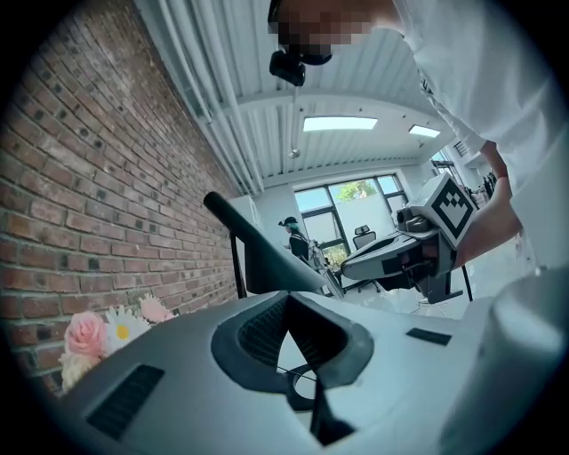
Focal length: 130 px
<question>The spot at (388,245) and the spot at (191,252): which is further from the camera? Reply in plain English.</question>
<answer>The spot at (191,252).</answer>
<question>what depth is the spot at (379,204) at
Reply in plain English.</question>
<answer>Roughly 335.7 centimeters from the viewpoint.</answer>
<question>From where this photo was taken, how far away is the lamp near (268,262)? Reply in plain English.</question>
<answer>Looks like 22.3 centimeters.</answer>
